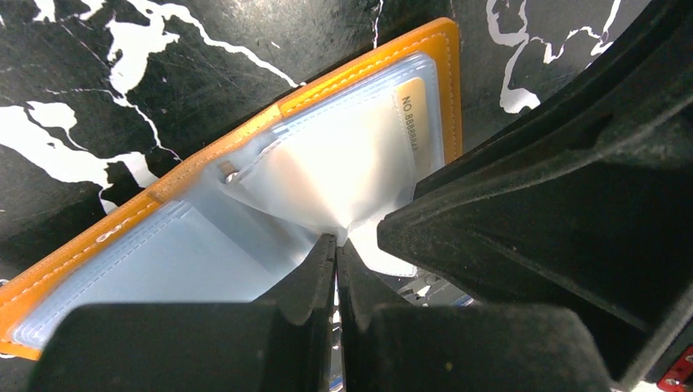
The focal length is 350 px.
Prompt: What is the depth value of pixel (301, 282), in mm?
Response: about 92 mm

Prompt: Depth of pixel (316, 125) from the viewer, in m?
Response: about 0.106 m

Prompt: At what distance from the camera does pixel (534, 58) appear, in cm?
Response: about 13.9 cm

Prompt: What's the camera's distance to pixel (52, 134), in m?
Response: about 0.081 m

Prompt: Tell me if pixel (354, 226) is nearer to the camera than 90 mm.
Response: no

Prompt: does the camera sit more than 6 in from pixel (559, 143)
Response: no

